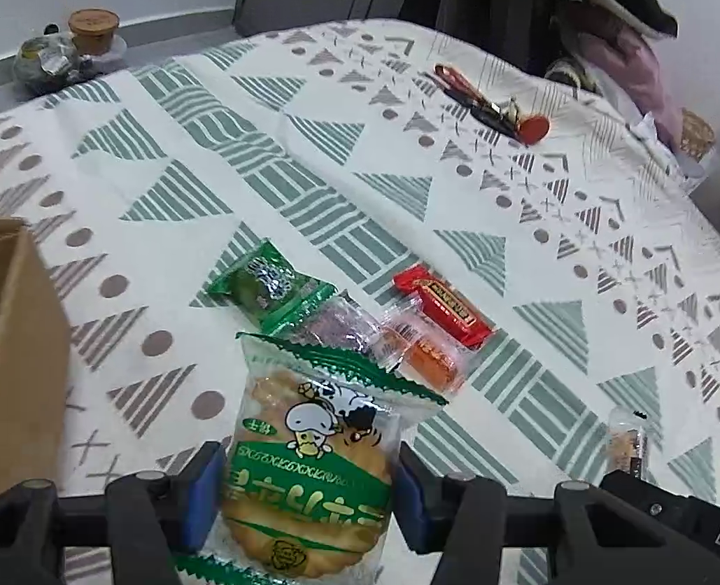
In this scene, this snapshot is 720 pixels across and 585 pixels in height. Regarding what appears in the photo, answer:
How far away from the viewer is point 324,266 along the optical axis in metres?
0.345

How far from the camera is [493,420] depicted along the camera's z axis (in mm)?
296

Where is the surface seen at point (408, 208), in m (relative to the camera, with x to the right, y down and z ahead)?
(0.038, -0.066, 0.401)

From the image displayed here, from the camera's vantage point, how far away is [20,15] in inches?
38.32

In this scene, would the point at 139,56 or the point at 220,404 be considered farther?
the point at 139,56

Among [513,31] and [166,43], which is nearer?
[513,31]

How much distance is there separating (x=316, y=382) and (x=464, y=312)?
0.213 m

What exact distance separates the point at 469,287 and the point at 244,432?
0.261m

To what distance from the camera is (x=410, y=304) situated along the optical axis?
1.076 ft

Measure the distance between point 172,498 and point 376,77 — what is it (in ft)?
1.729

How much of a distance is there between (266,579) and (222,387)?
0.503 ft

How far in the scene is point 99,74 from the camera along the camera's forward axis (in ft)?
3.720

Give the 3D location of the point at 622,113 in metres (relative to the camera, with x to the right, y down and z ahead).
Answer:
(0.399, -0.272, 0.683)

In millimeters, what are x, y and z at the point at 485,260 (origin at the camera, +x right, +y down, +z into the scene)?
(96, -25, 390)

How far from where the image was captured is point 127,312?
26.8cm

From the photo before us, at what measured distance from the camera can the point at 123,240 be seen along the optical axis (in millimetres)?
300

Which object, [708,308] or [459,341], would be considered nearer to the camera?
[459,341]

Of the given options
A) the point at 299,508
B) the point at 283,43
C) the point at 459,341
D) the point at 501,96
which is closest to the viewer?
the point at 299,508

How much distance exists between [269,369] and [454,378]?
180 millimetres

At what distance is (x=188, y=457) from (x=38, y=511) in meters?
0.161

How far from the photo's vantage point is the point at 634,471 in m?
0.207

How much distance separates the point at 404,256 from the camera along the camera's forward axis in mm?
370

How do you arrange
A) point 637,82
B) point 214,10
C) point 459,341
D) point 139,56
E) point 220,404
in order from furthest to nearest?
point 214,10, point 139,56, point 637,82, point 459,341, point 220,404
